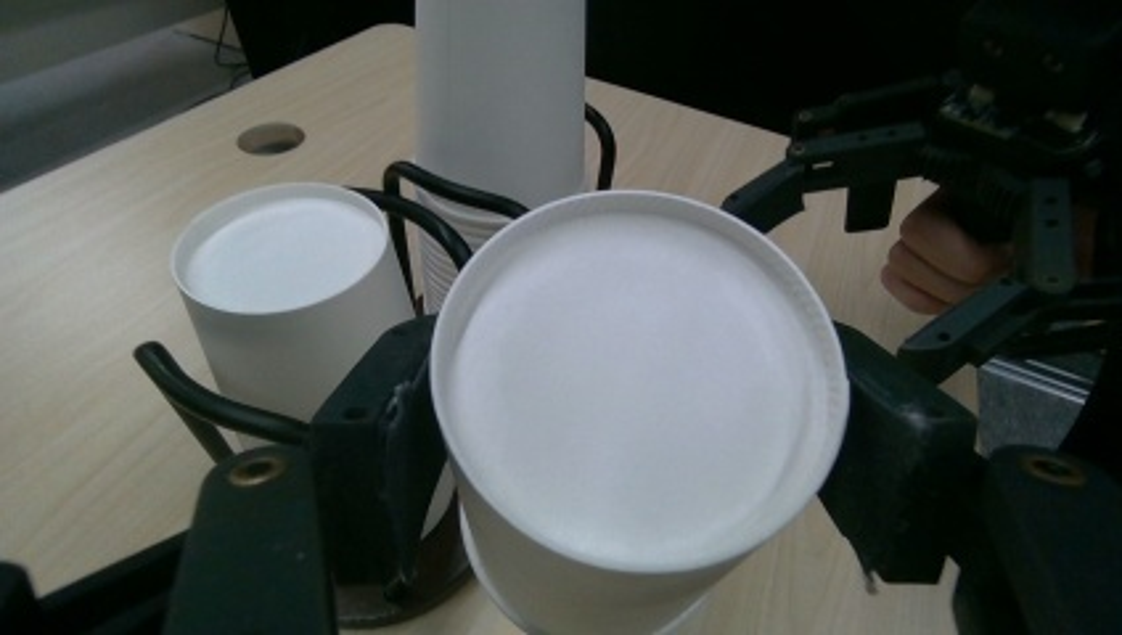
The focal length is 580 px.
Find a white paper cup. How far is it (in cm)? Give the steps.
Location: (287, 271)
Endpoints: (200, 336), (394, 259)
Apparent size = sqrt((394 - 200)^2 + (336 - 259)^2) = 209 px
Physical size: about 5.2 cm
Depth = focal length * physical size / apparent size = 580 * 5.2 / 209 = 14.4 cm
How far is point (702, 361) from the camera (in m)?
0.078
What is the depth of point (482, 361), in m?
0.077
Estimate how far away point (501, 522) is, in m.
0.068
